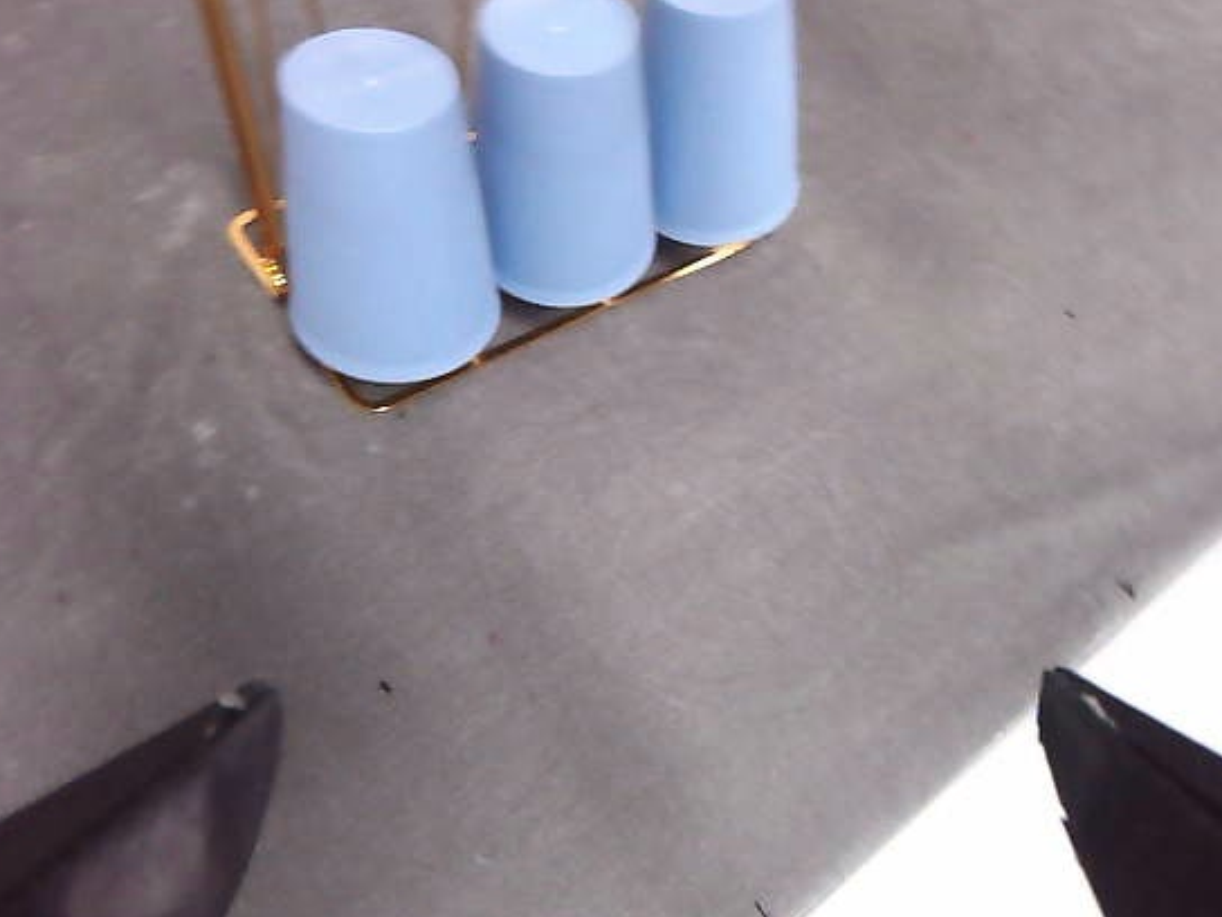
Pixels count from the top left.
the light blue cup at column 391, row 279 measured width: 0.066 meters
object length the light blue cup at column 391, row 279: 0.126 meters
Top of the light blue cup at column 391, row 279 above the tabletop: 0.154 meters
